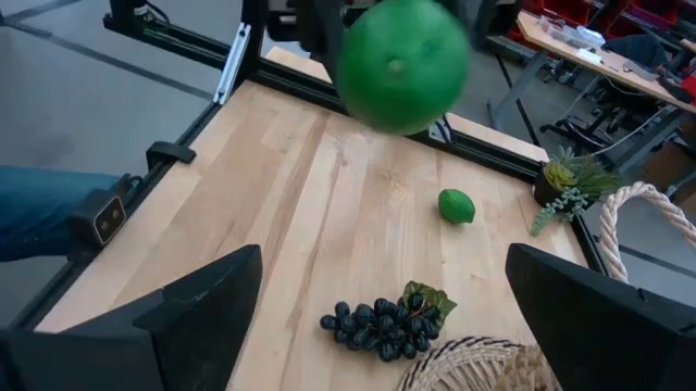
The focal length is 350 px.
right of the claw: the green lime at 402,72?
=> Yes
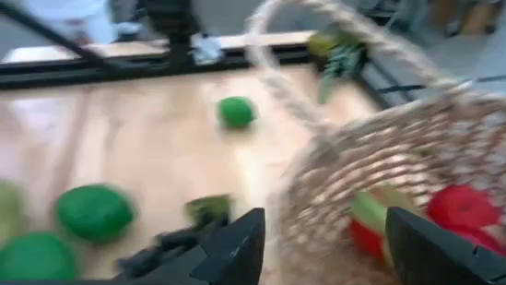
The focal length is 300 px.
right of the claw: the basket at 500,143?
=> Yes
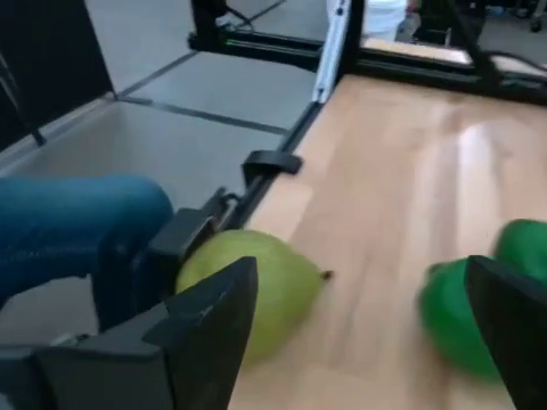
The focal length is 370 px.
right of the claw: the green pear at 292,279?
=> No
